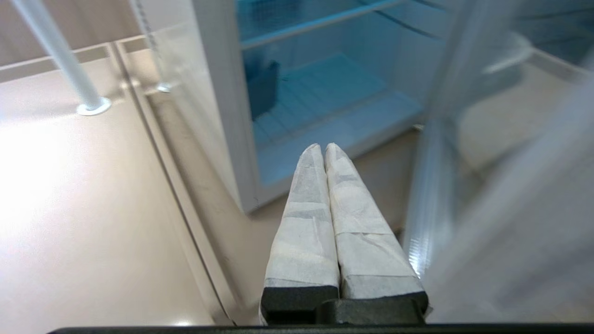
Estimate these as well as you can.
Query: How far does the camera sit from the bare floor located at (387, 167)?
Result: Approximately 52.3 cm.
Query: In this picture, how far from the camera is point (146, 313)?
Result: Approximately 36.4 cm.
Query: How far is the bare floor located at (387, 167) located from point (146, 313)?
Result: ~41.6 cm
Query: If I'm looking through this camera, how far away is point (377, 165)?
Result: About 52.5 cm.
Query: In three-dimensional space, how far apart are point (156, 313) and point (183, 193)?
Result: About 16.8 cm.
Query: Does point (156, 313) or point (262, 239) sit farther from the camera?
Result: Point (262, 239) sits farther back.
